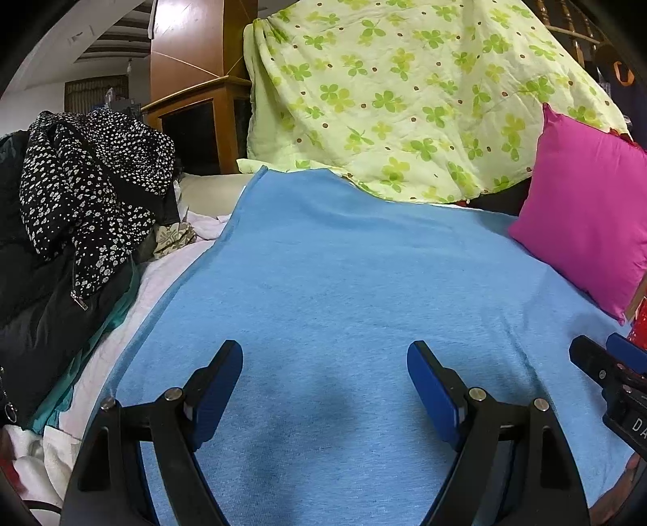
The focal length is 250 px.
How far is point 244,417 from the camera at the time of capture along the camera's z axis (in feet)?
0.664

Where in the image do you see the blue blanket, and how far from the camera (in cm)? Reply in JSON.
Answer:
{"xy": [344, 275], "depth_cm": 38.2}

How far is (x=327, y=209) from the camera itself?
1.801 feet

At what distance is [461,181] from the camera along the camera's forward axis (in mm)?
745

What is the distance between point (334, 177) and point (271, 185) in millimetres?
169

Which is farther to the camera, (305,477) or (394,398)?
(394,398)

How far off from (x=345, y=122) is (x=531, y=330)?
84.5 cm

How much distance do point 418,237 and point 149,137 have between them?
823 millimetres

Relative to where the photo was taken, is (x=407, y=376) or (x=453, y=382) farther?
(x=407, y=376)

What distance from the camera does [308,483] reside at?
0.153m

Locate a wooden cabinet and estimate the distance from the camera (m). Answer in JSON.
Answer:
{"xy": [198, 109], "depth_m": 0.685}

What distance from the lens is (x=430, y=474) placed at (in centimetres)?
14.8

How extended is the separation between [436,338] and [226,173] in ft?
2.941

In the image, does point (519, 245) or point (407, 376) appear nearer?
point (407, 376)

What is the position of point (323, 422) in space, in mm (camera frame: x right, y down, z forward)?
(0, 132, 201)

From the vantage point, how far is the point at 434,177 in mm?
756

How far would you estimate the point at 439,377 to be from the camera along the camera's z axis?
0.269ft

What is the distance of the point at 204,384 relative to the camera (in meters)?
0.076

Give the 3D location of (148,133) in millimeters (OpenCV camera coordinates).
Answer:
(-552, -456, 538)
